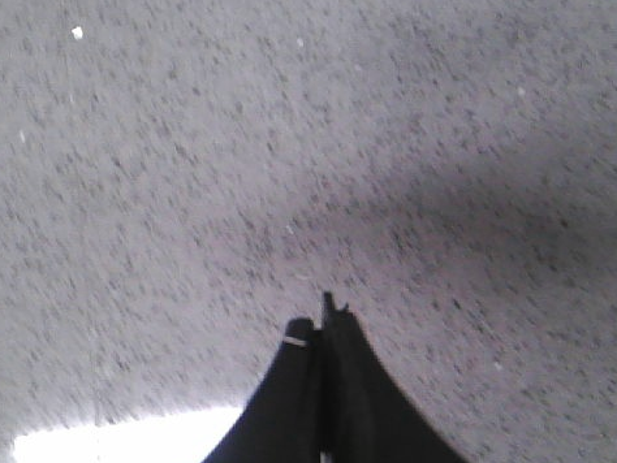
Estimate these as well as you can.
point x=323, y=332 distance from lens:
0.11 m
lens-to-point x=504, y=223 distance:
0.29 m
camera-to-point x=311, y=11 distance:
0.30 m
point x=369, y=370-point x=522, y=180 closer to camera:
point x=369, y=370
